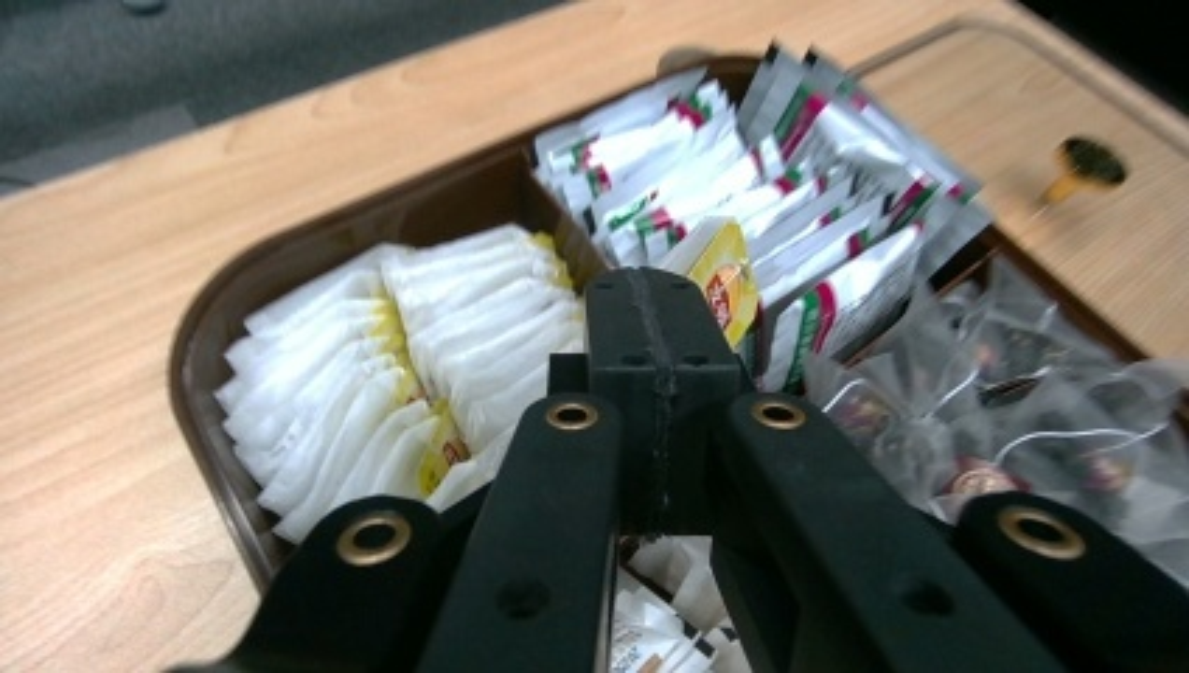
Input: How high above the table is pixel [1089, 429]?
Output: Its height is 64 mm.
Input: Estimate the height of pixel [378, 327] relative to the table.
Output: It's 36 mm up.
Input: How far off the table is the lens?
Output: The camera is at 215 mm.
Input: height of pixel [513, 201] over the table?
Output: It's 39 mm up.
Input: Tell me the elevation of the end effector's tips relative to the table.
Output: The tips are 116 mm up.
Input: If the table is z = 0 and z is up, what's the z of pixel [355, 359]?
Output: It's 40 mm up.
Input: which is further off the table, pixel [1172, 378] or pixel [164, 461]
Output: Pixel [1172, 378] is higher.
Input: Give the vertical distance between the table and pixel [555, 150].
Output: Its height is 58 mm.
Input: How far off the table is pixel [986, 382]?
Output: It's 55 mm up.
